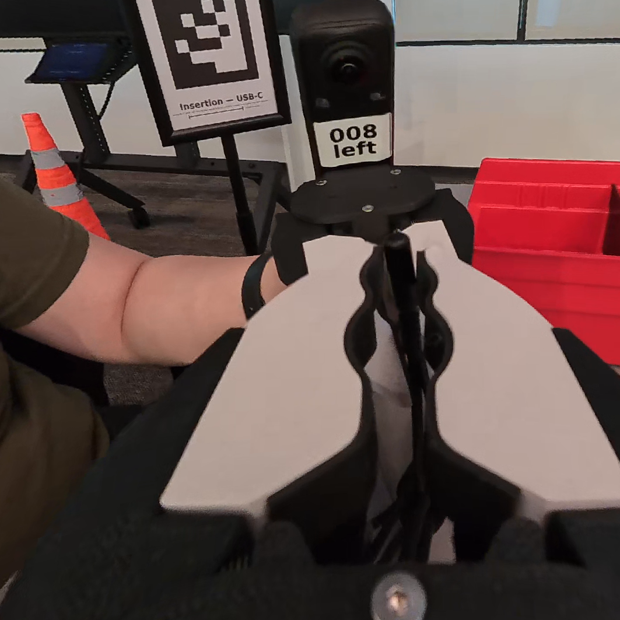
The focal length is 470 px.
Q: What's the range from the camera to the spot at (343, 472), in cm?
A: 7.2
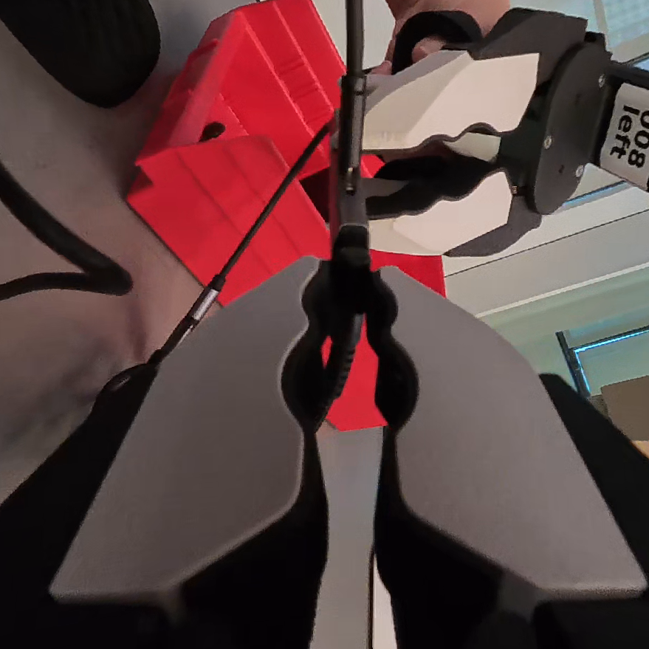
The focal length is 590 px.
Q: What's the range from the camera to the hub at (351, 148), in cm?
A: 16.4
